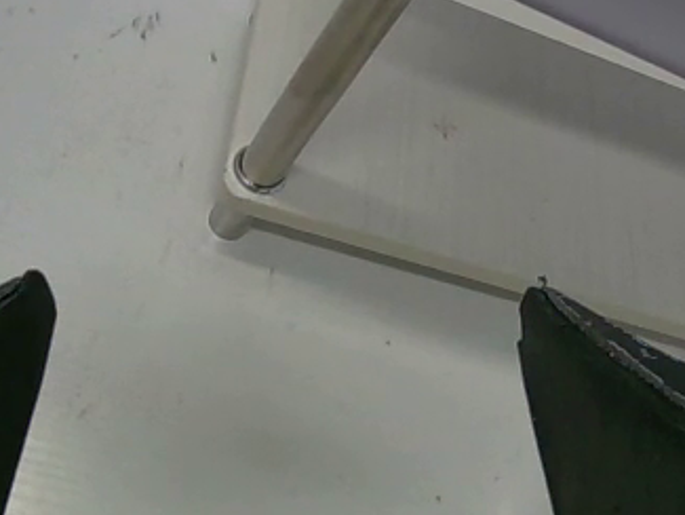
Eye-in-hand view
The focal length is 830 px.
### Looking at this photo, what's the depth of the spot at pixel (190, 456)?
Around 44.2cm.

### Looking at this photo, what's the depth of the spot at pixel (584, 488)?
Around 11.8cm.

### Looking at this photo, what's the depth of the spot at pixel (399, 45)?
Around 52.5cm.

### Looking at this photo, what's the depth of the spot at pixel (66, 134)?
Around 48.2cm.

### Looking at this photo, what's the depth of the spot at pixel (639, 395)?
Around 9.7cm.

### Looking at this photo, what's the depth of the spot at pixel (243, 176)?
Around 44.1cm.

